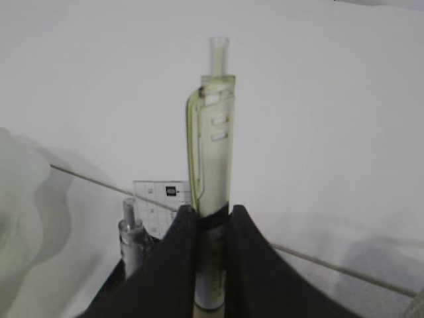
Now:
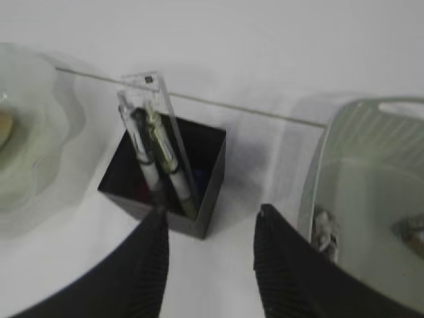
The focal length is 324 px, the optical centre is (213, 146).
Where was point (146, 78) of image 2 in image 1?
[168, 188]
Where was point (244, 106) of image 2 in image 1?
[280, 240]
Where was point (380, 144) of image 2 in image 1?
out of view
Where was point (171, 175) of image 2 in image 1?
out of view
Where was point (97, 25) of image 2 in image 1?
[113, 126]
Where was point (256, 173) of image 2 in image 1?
out of view
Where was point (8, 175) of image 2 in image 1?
out of view
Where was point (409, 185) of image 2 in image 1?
out of view
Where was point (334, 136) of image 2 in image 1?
out of view
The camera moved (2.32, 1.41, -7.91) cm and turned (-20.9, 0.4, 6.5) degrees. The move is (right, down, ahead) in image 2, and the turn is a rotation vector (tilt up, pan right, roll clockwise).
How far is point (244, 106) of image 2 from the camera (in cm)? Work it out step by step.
Match in image 1: (280, 240)
Lens distortion: small
Without the rotation = (280, 240) rotated by (20.9, -0.4, -6.5) degrees = (279, 112)
Parallax in x = 279 - 244 = 35 px
Pixels from centre = 279 - 213 = 66 px
Depth = (focal length * move right - pixels from centre * move ahead) / parallax = (324 * 2.32 - 66 * (-7.91)) / 35 = (751.68 - (-522.06)) / 35 = 1273.74 / 35 = 36.4 cm
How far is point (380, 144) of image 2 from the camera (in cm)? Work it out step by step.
Match in image 1: out of view, so can't triangulate
Depth by eye ≈ 30.8 cm
